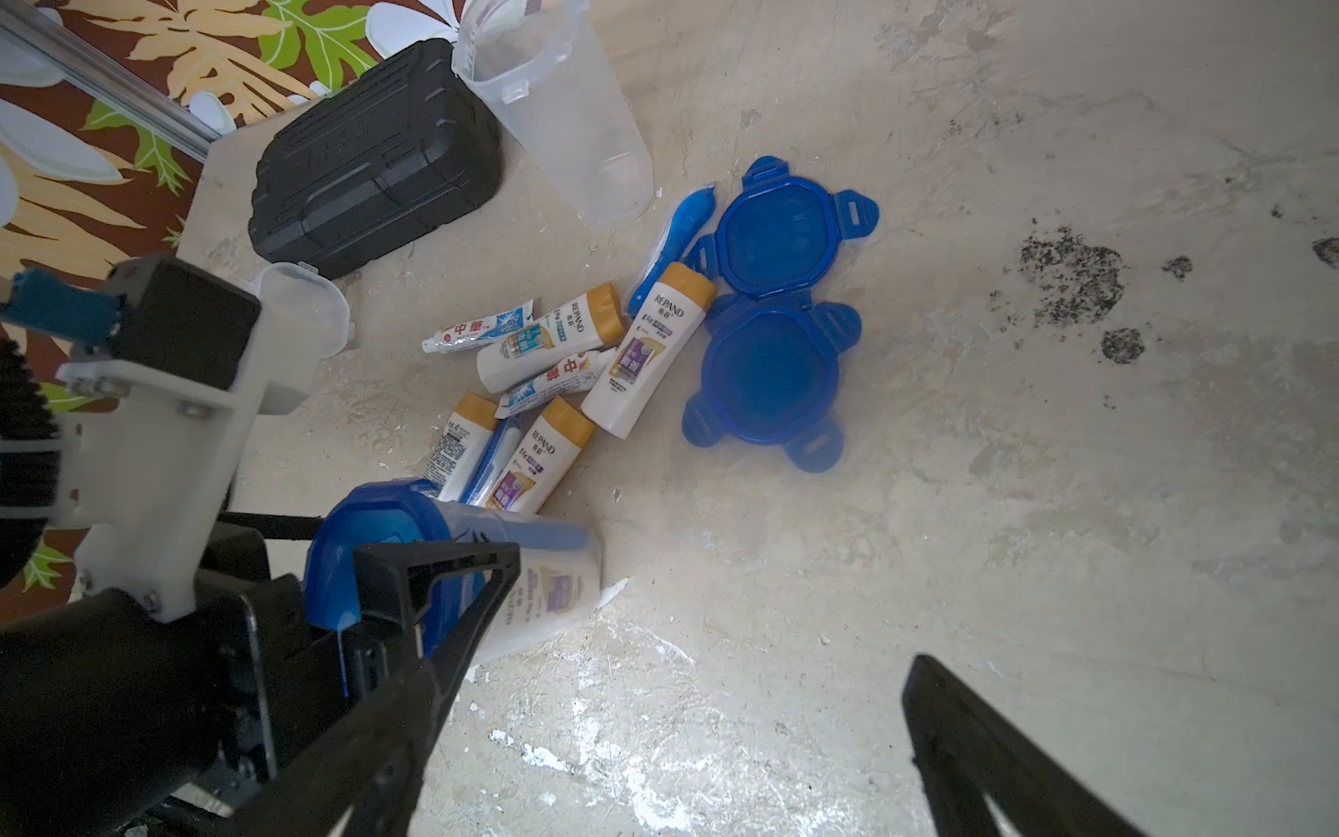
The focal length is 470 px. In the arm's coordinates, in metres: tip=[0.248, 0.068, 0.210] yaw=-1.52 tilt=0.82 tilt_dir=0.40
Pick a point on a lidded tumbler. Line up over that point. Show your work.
Lidded tumbler: pixel (543, 580)
Spot straight below the gripper: (786, 612)
Error right in the image ~ -0.118 m
Error up in the image ~ 0.015 m
Image right, in the arm's axes = (cos(yaw), sin(yaw)) = (cos(-1.52), sin(-1.52)) = (0.051, -0.999)
Image up, in the arm's axes = (-sin(yaw), cos(yaw)) = (0.999, 0.051)
Move = error right * image right + error up * image up = -0.118 * (0.051, -0.999) + 0.015 * (0.999, 0.051) = (0.009, 0.119) m
Target = tip + move = (0.248, 0.068) + (0.009, 0.119) = (0.257, 0.187) m
Distance to move = sqrt(0.009**2 + 0.119**2) = 0.119 m
Lined up to begin with (within 0.02 m)? 0.119 >= 0.02, so no
